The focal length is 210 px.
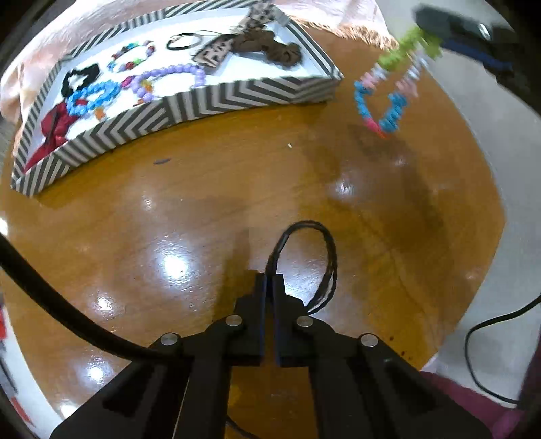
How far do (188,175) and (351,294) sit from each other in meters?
0.14

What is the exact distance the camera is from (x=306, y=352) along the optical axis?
0.07 meters

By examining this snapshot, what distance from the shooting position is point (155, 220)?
0.12 m

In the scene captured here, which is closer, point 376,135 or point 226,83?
point 226,83

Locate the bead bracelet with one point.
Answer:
(384, 98)

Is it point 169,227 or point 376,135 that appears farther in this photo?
point 376,135

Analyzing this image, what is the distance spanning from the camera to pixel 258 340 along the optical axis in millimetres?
71

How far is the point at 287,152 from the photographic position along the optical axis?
0.492 feet

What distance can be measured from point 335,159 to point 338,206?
0.135ft

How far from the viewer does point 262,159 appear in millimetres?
145

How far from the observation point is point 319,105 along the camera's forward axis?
168 mm

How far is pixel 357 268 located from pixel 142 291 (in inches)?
5.96

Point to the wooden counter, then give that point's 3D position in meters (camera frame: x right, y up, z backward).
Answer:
(176,216), at (-0.062, 0.007, -0.127)

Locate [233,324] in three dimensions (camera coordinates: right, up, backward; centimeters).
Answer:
(-1.5, -4.0, -7.8)

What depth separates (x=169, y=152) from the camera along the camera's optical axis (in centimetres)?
13.4

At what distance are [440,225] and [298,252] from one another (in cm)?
16.7

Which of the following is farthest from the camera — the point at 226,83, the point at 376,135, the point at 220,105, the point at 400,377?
the point at 376,135

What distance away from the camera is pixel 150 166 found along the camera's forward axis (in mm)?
130

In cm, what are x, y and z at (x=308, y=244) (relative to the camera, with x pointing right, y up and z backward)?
(2.6, -1.2, -13.8)
